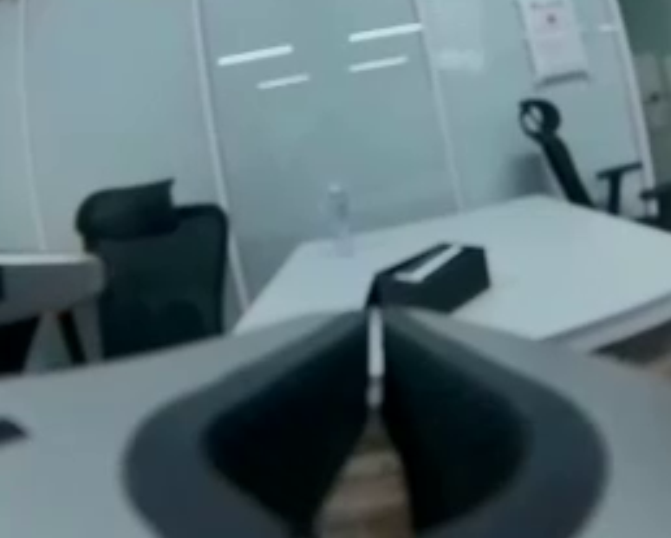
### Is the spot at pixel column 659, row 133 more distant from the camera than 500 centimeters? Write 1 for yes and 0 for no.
0

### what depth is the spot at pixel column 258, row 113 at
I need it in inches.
66.7 inches

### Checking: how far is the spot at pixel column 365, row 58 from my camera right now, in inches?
62.7 inches

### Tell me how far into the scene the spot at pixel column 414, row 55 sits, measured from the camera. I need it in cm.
157.6 centimeters

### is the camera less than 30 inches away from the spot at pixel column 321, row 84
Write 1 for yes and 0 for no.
0

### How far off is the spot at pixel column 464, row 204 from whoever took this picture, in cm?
176.6 centimeters

